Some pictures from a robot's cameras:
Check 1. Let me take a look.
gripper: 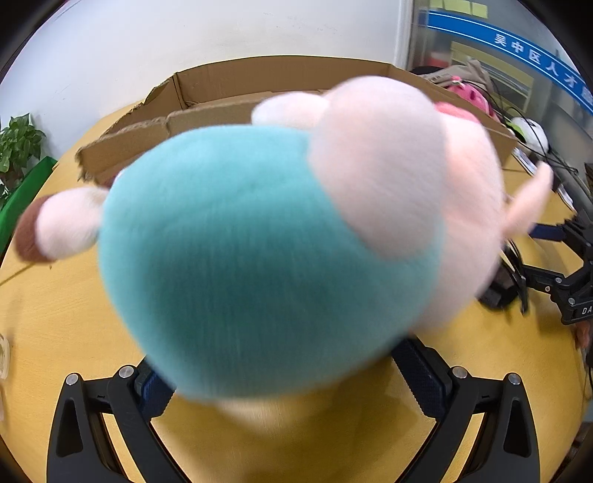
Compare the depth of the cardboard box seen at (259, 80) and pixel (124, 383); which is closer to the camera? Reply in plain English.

pixel (124, 383)

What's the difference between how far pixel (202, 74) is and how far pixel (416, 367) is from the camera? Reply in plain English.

18.4 centimeters behind.

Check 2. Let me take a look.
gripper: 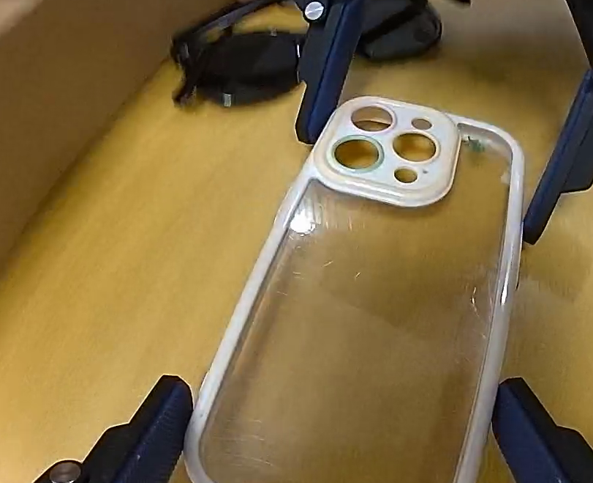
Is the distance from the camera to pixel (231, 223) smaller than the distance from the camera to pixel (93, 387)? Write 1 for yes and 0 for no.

0

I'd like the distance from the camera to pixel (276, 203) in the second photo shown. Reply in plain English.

It's about 17.4 centimeters away.

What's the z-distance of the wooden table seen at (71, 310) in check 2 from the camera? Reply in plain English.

16.2 centimeters from the camera.

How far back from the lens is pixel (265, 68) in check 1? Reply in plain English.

I'd estimate 27.4 centimeters.

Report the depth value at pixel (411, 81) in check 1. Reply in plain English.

30.9 centimeters, roughly.

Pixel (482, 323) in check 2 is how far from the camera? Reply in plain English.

It's 13.6 centimeters away.

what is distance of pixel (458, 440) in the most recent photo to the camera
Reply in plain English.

That's 12.0 centimeters.

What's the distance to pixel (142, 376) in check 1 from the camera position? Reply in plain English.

6.1 centimeters from the camera.

